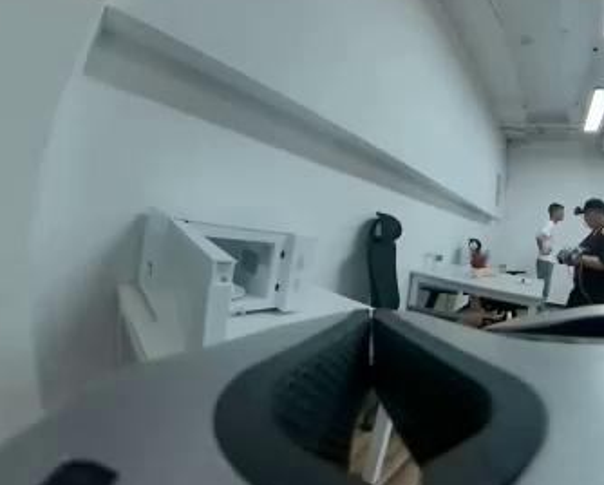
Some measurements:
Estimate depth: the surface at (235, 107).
93.1 cm
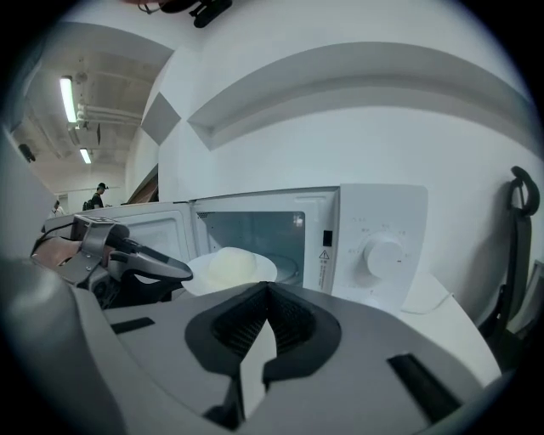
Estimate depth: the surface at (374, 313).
5.0 cm
